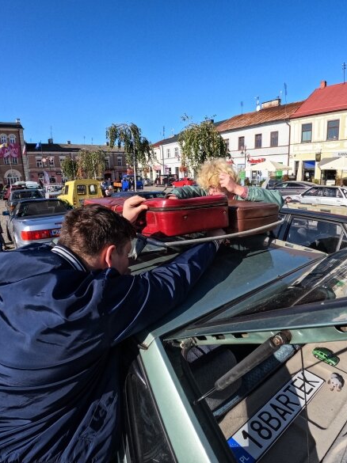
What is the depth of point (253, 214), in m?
1.992
